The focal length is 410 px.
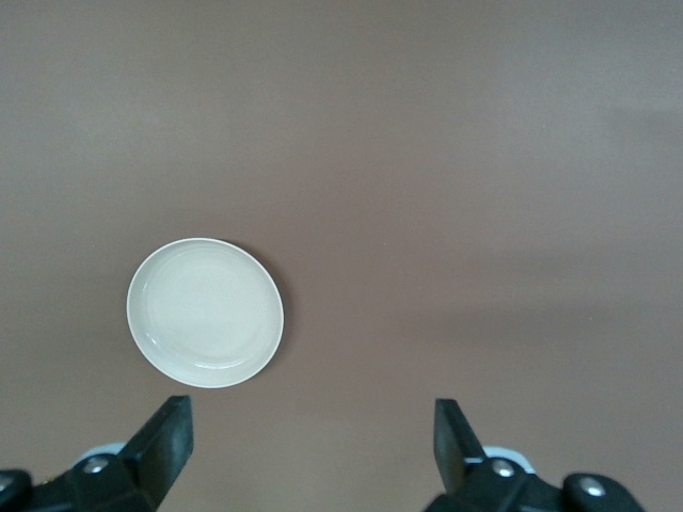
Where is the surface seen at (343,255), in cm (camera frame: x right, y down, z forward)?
(-0.1, -0.3, 52.2)

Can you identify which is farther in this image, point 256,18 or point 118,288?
point 118,288

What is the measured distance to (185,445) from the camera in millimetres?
144

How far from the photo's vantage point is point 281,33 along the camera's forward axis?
0.471 m

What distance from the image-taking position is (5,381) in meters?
0.567

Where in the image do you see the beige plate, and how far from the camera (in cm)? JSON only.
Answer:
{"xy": [205, 312], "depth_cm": 53.7}

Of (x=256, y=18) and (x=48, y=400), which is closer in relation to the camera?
(x=256, y=18)

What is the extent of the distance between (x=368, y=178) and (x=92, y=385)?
18.54 inches

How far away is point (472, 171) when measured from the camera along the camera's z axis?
498mm

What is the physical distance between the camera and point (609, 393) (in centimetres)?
55.2

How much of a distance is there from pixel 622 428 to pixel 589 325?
0.528ft

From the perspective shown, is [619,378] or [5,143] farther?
[619,378]

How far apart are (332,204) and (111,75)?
30.2 centimetres

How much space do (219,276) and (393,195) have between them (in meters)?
0.242

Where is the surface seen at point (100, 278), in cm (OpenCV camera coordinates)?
(-31.7, 2.8, 53.5)

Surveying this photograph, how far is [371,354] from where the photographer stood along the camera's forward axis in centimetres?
54.8

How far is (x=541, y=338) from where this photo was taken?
539mm

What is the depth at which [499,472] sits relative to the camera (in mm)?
102
